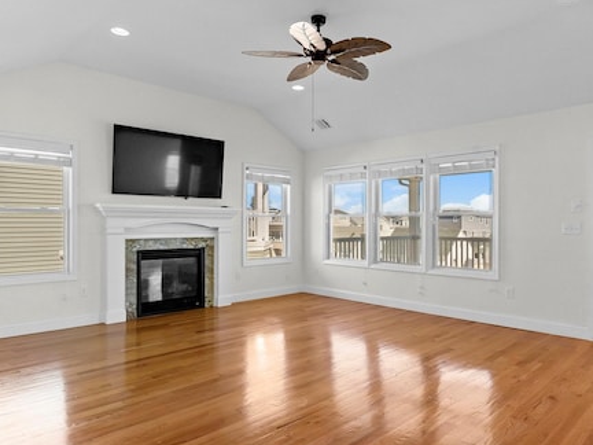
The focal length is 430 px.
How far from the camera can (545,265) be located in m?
4.72

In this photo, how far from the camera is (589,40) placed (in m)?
3.75

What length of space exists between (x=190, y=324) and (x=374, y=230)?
321 cm

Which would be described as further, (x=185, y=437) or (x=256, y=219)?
(x=256, y=219)

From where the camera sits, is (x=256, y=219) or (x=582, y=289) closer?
(x=582, y=289)

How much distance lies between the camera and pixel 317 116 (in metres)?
6.69

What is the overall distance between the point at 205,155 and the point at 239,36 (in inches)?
94.6

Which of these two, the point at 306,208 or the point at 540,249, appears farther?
the point at 306,208

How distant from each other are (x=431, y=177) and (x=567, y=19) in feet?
8.83

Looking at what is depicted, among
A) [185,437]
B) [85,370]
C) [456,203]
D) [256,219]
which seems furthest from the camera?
[256,219]

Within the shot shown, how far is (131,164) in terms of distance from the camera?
585 centimetres

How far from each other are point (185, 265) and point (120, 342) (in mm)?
1912

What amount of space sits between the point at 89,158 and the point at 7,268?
5.05ft

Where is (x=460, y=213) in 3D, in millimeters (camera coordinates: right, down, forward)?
(2281, -120, 5725)

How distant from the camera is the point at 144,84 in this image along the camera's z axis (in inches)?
238

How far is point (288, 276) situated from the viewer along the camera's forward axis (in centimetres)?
769

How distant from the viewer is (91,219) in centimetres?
555

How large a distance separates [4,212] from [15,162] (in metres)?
0.56

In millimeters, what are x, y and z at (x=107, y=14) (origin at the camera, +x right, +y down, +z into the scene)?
(-1626, -1809, 4052)

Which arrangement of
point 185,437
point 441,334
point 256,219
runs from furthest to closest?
point 256,219 > point 441,334 > point 185,437

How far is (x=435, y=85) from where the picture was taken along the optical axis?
511cm

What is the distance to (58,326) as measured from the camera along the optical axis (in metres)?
5.23

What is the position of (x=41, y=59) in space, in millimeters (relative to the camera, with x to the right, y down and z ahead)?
(-2673, -1712, 4964)
